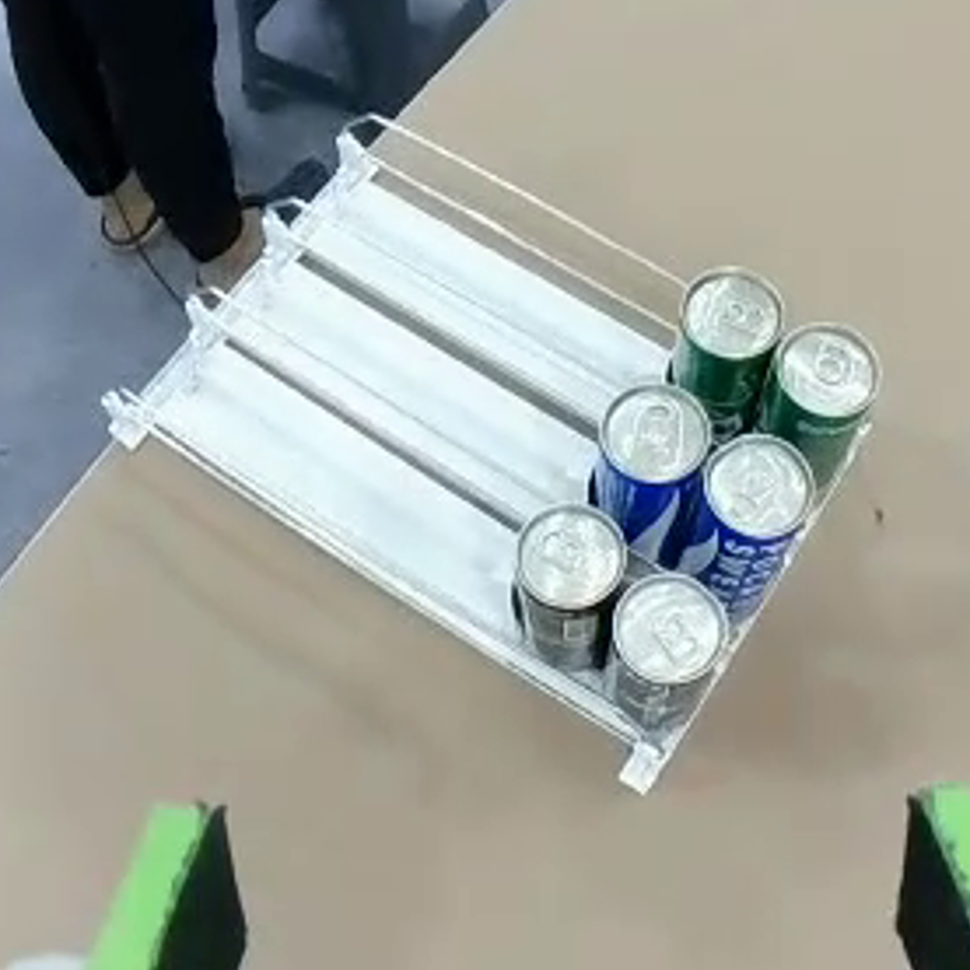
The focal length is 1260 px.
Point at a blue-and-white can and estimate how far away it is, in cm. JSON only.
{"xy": [758, 488], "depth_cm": 57.4}
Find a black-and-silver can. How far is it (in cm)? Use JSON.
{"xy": [674, 628], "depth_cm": 56.3}
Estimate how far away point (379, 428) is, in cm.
73.2
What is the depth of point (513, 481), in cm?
71.9
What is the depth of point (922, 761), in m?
0.661
